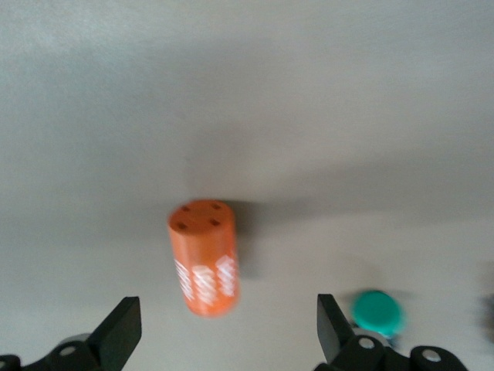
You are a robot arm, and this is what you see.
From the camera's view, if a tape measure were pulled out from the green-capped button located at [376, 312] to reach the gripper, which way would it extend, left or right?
Left.

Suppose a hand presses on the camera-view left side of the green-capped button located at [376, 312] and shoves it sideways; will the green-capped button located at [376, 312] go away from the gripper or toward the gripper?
Away from the gripper.

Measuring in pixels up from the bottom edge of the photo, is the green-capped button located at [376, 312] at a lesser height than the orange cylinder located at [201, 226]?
Yes.

